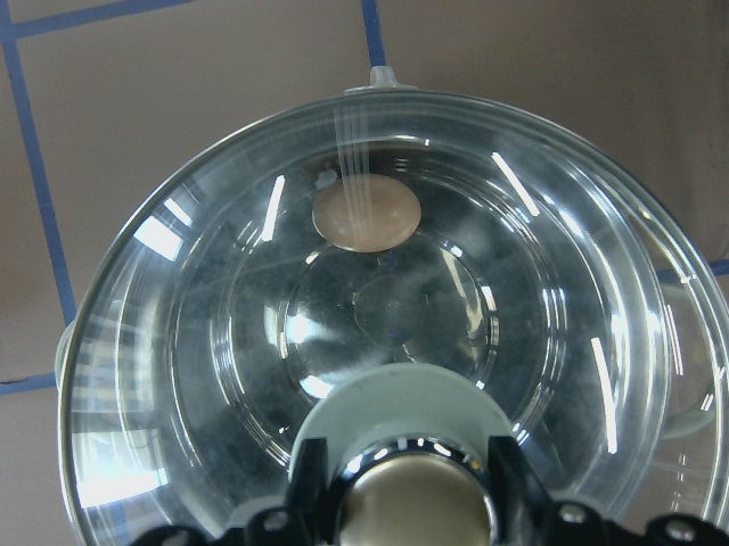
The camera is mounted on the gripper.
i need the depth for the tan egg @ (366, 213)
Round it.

0.27 meters

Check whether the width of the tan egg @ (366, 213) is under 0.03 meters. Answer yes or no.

no

